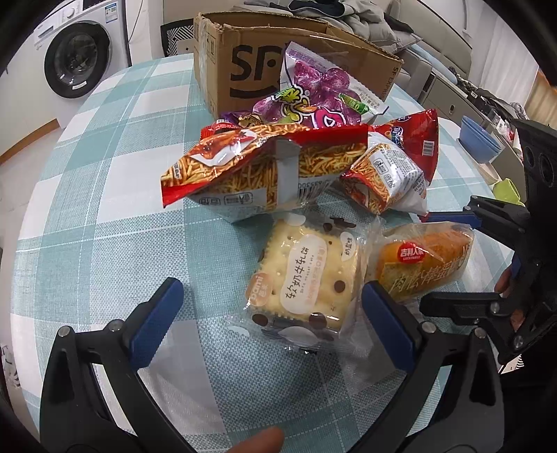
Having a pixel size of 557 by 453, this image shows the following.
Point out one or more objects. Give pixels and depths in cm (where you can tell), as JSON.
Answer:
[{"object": "purple grape candy bag", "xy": [313, 94], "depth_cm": 16.3}, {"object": "round table", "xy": [104, 216], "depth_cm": 16.3}, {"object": "cracker packet", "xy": [306, 279], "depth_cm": 14.5}, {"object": "washing machine", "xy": [77, 52]}, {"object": "open SF cardboard box", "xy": [251, 66], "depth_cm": 16.7}]

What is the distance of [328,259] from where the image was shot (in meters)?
0.15

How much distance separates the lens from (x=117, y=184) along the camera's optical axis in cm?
18.4

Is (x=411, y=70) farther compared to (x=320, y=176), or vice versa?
(x=411, y=70)

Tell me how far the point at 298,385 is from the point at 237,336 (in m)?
0.06

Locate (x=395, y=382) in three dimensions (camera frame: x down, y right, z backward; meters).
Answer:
(0.141, 0.106, -0.120)

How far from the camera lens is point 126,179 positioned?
0.19 meters

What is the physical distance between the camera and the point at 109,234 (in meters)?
0.15

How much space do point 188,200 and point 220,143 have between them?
0.10m

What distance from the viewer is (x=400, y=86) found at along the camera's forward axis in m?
1.42

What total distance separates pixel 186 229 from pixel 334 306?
13.2 centimetres

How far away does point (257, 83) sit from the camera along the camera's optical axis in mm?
186

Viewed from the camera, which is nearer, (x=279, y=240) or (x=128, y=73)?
(x=279, y=240)

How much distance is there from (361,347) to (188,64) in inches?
23.07

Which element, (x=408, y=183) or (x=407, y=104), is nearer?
(x=408, y=183)

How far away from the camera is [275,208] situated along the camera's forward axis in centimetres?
13.0

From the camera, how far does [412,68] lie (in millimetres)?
1273

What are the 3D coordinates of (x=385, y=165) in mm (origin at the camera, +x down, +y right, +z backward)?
(-44, 92, -155)
